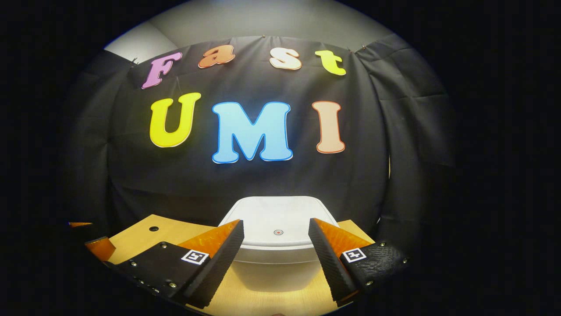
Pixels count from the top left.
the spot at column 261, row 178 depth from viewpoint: 58.6 cm.
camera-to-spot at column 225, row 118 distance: 53.7 cm.
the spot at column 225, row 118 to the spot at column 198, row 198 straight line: 42.2 cm.
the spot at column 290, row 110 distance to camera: 58.8 cm.
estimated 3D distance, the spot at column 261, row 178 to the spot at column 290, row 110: 36.3 cm.
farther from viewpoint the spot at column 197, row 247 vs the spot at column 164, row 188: The spot at column 164, row 188.
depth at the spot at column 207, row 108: 52.2 cm.
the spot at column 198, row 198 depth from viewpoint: 54.5 cm.
